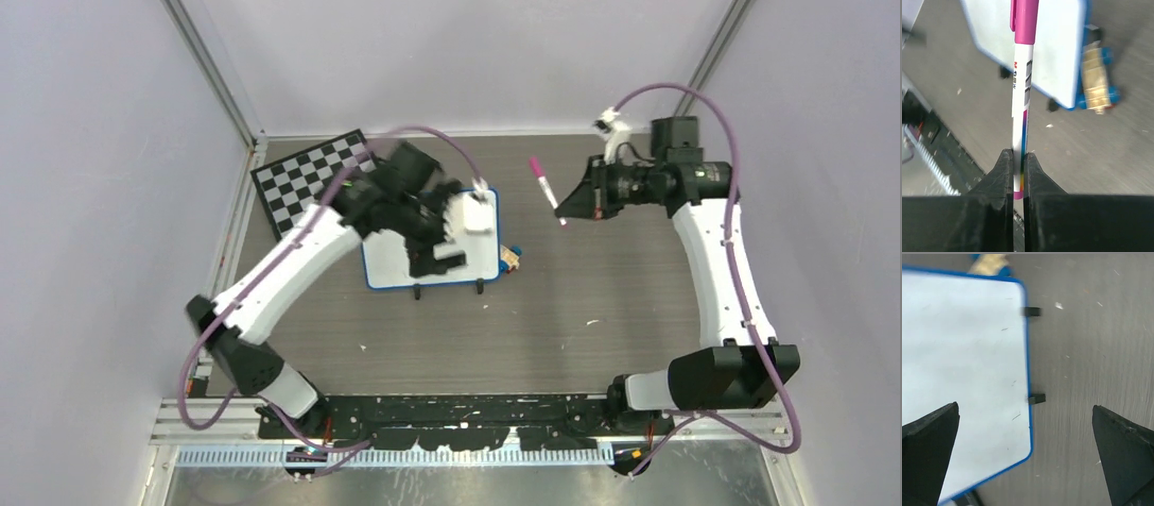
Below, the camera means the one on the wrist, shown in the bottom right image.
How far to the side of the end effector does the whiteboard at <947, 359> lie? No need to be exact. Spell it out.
Left ten centimetres.
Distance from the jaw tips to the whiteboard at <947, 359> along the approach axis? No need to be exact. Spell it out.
Twelve centimetres.
